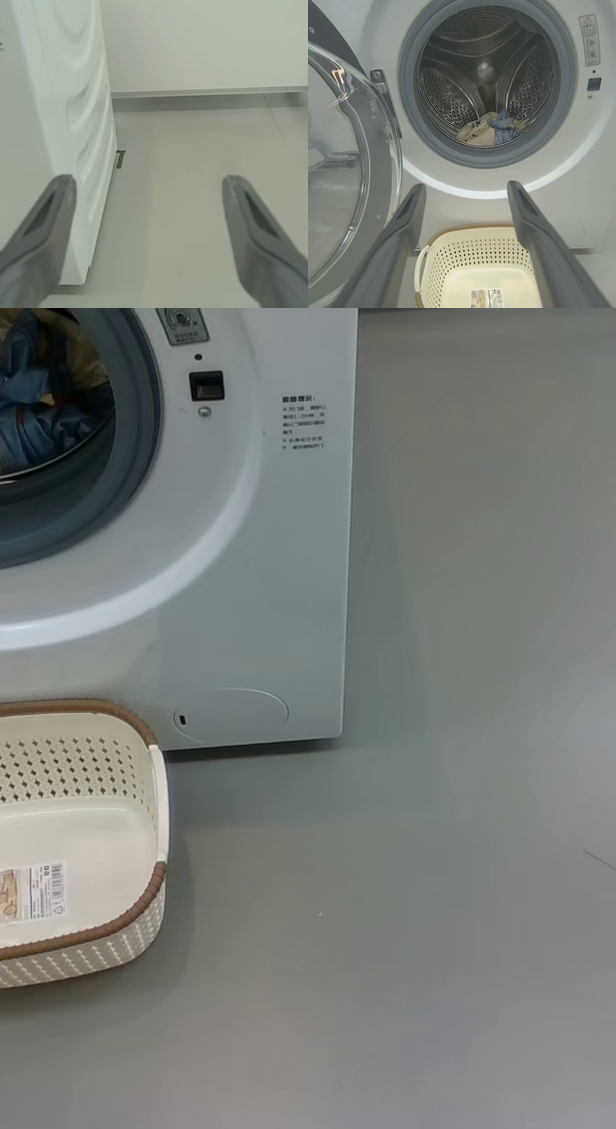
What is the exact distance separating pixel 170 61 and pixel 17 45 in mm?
718

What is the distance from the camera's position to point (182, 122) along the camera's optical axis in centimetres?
115.9

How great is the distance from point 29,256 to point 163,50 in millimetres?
1033

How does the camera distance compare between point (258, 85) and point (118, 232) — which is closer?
point (118, 232)

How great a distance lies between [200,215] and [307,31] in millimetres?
598

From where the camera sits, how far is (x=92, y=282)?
0.661m

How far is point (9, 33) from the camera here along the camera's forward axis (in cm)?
39.3

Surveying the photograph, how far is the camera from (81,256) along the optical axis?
1.990ft

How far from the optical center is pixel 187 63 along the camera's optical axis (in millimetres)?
1081

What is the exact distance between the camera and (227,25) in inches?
40.46

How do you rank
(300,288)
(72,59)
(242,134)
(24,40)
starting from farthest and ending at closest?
(242,134) → (72,59) → (24,40) → (300,288)

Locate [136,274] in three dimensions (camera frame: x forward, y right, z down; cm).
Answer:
(67.5, -3.5, 22.0)

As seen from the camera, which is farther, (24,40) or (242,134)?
(242,134)

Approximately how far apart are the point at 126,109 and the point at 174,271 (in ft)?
2.267

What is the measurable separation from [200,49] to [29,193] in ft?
2.351

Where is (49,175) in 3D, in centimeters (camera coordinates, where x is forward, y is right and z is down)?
(49.1, -14.0, 2.8)

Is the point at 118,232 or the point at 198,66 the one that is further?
the point at 198,66

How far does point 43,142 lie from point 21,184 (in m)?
0.078

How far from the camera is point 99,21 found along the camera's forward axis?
838 millimetres

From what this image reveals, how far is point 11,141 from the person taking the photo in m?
0.463

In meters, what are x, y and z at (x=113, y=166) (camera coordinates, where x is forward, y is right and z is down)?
(0.969, -0.107, 0.032)

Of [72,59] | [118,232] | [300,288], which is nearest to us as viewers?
[300,288]

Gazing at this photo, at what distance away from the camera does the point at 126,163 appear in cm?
98.1
